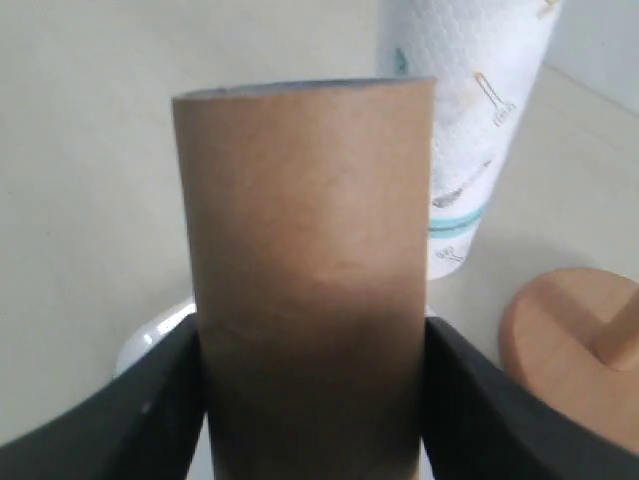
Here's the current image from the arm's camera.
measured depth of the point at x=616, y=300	338 millimeters.
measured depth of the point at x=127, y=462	66 millimeters.
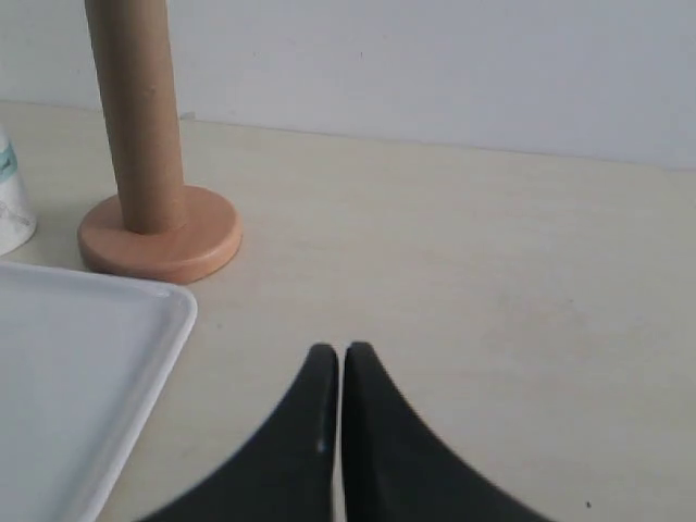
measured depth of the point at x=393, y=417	85 millimeters.
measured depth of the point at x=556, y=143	657 millimeters.
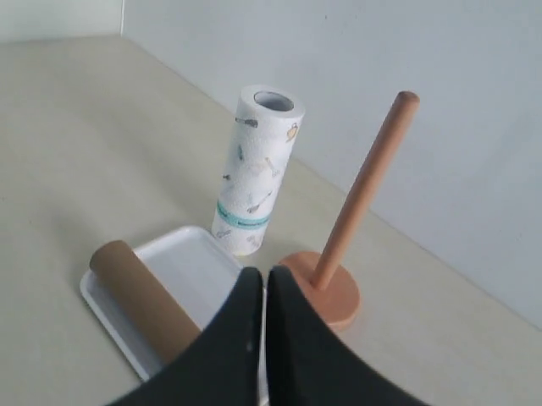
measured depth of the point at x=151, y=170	735 millimeters.
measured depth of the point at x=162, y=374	67 millimeters.
